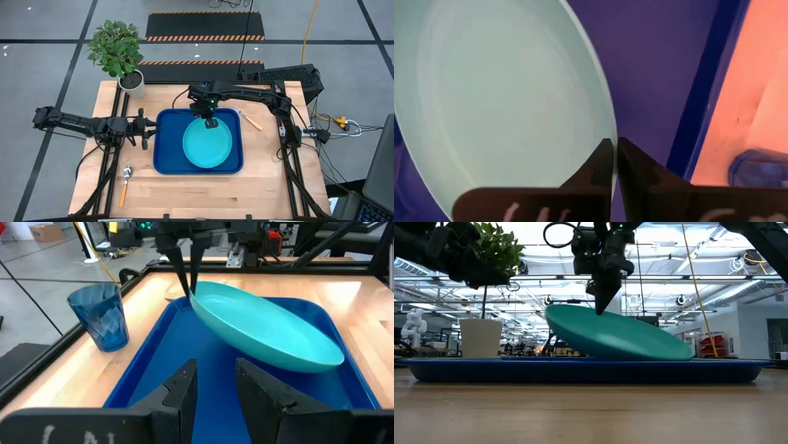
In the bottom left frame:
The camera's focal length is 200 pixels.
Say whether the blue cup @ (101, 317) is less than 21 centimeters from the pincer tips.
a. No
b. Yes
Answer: a
